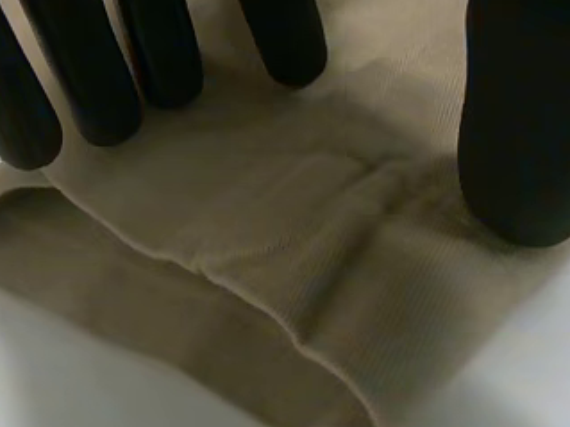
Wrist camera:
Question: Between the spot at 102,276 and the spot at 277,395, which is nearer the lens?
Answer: spot at 277,395

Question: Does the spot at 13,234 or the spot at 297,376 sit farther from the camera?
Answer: spot at 13,234

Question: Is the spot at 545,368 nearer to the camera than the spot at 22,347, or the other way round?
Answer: spot at 545,368

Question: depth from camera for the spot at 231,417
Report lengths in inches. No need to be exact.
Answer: 5

